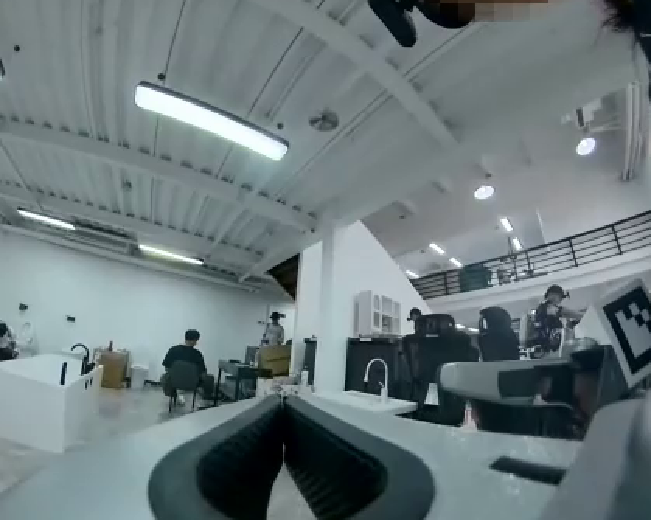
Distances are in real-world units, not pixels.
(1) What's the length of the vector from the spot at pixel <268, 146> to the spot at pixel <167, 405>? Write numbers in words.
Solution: Three hundred forty-nine centimetres.
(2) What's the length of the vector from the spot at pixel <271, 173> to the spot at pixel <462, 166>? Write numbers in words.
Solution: One hundred seventy-four centimetres.
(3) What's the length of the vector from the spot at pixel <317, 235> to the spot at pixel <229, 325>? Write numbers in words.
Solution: Three hundred two centimetres.
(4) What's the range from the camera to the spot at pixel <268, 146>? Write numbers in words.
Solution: One hundred fifty-nine centimetres.
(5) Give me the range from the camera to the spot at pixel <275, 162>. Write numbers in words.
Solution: Two hundred twenty centimetres.
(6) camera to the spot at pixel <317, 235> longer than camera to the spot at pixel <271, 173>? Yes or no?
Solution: Yes.
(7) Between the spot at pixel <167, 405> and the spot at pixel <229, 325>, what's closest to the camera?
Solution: The spot at pixel <167, 405>.
